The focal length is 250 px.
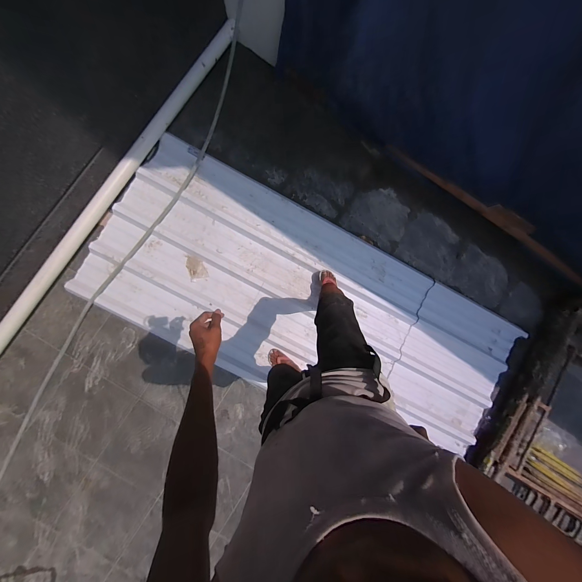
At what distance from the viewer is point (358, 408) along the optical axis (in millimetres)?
392

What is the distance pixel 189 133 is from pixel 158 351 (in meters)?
1.259

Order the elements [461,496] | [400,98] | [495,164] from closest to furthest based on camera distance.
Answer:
[461,496] → [400,98] → [495,164]

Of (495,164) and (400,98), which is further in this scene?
(495,164)

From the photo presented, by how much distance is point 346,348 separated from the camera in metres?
0.643

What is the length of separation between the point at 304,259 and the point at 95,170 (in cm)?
115.2

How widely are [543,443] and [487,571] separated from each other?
2104 millimetres

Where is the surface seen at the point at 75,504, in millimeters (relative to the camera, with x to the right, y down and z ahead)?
(-1101, 1089, 1271)

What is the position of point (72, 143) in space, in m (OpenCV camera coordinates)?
(-0.970, -0.654, 1.104)

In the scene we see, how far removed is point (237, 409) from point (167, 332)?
0.577 m

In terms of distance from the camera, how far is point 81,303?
4.307 feet

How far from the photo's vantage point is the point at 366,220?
1493 millimetres

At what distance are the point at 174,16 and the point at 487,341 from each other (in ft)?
7.712

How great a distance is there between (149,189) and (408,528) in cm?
167.4

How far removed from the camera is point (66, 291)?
130.1cm

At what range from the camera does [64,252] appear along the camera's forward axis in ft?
4.222

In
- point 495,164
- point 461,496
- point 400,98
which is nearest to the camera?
point 461,496

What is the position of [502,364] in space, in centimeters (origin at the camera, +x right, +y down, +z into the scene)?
(130.2, 45.0, 152.9)

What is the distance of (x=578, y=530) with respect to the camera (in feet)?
4.807

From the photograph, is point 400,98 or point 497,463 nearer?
point 400,98

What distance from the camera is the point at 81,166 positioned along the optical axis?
1183mm

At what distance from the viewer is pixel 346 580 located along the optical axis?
0.176 metres

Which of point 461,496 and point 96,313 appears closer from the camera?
point 461,496
